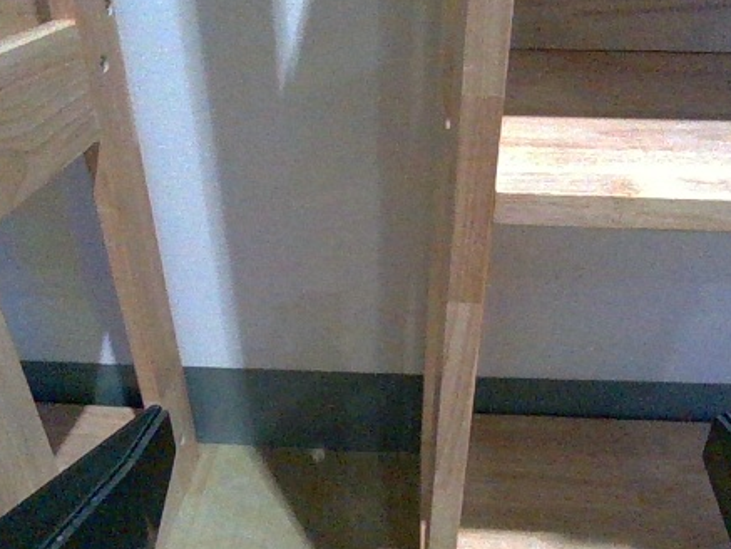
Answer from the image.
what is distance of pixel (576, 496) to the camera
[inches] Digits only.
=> 25
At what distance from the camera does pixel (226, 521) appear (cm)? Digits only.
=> 68
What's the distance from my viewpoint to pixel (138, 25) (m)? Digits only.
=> 0.53
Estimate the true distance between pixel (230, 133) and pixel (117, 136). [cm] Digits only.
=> 9
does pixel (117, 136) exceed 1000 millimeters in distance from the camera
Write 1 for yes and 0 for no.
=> 0
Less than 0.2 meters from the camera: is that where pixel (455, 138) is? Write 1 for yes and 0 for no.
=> 0
